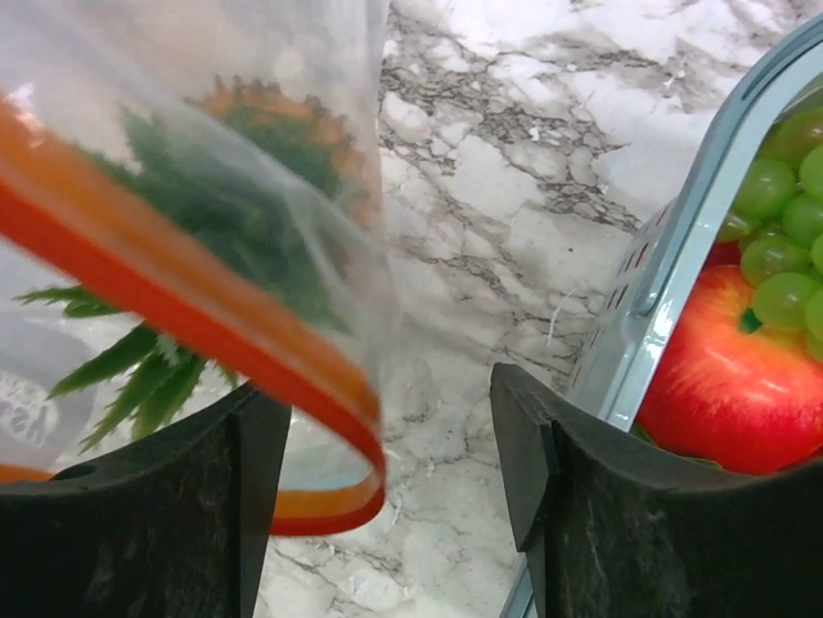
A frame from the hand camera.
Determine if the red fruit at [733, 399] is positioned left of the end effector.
No
